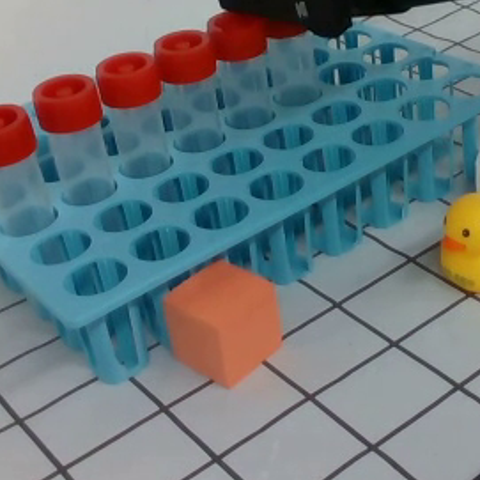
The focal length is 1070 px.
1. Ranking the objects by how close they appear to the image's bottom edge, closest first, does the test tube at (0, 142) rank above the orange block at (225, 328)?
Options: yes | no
no
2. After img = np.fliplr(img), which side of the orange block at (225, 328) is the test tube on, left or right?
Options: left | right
right
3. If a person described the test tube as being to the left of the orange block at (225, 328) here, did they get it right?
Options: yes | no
yes
